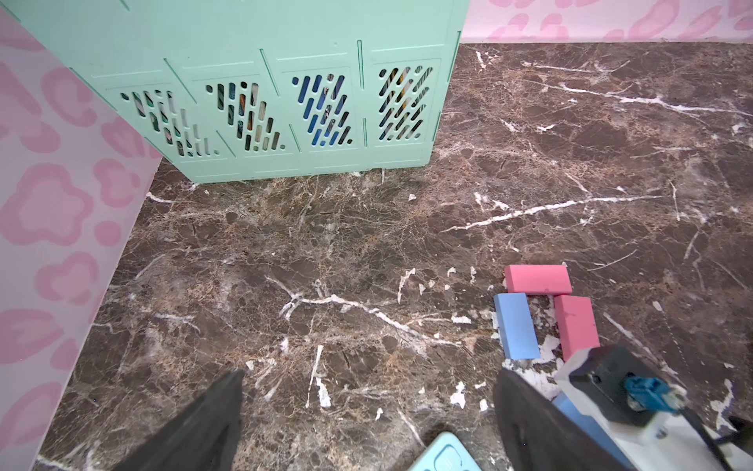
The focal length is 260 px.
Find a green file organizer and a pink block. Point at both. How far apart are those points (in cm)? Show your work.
Green file organizer: at (285, 103), depth ≈ 26.0 cm
Pink block: at (538, 279), depth ≈ 28.3 cm
Offset across the image ≈ 31.3 cm
Depth offset = 28.3 - 26.0 = 2.3 cm
Straight-line distance = √(offset across the image² + depth offset²) = √(31.3² + 2.3²) = 31.4 cm
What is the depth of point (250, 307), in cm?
30.2
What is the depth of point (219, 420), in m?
0.08
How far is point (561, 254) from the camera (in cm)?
30.7
